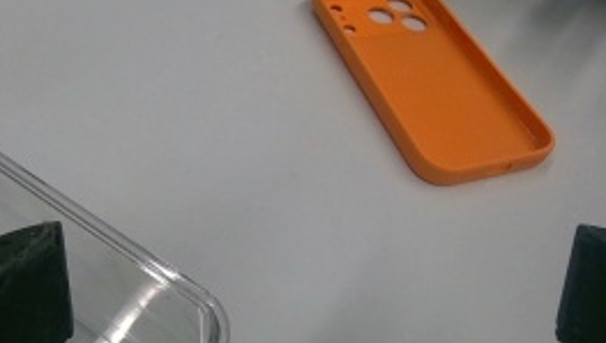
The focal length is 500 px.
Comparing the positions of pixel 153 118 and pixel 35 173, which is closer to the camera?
pixel 35 173

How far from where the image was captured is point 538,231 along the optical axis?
22.3cm

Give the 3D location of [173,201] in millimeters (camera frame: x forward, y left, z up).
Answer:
(201, 53, -12)

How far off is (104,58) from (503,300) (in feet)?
0.711

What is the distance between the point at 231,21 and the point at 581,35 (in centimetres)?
22.5

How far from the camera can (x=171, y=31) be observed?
0.907ft

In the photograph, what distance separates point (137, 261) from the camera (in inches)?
7.02

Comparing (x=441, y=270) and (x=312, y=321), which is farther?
(x=441, y=270)

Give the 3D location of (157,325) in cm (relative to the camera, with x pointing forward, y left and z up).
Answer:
(16.6, 5.0, -5.3)

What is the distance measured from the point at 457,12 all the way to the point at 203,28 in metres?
0.163

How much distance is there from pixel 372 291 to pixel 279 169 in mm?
67

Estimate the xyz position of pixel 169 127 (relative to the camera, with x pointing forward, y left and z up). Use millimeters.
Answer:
(228, 61, 20)

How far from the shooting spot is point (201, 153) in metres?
0.221

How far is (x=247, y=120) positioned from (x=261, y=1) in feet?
0.346

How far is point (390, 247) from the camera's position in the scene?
20.4 cm

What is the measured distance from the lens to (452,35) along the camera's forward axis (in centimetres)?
30.8

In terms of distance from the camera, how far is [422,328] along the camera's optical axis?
18.3 cm

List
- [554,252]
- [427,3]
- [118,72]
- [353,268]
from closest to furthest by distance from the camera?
1. [353,268]
2. [554,252]
3. [118,72]
4. [427,3]

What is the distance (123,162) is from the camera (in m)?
0.210

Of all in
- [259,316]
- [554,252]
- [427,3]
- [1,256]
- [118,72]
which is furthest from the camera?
[427,3]

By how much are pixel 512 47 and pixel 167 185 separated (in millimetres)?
229

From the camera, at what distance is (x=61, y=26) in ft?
0.870

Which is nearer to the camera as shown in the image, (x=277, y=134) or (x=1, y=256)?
(x=1, y=256)
